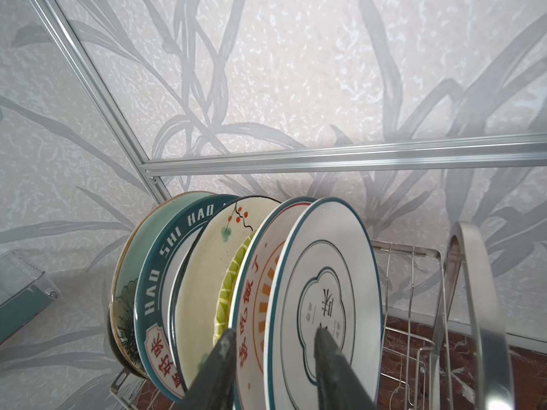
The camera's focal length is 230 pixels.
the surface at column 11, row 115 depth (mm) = 428
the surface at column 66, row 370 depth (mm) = 513
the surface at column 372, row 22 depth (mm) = 287
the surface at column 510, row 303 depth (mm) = 432
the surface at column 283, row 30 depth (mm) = 330
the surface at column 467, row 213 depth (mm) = 374
